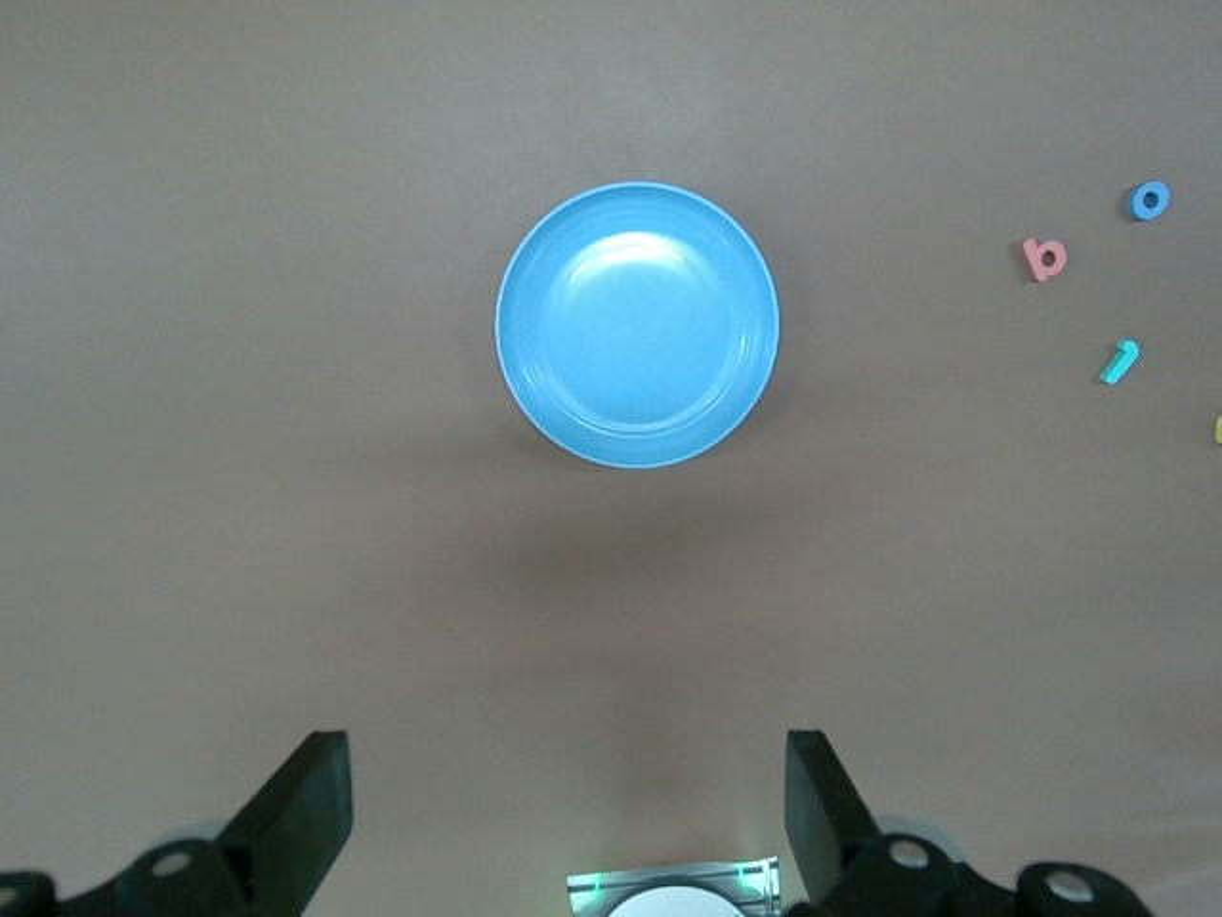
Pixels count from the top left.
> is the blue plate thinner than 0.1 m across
no
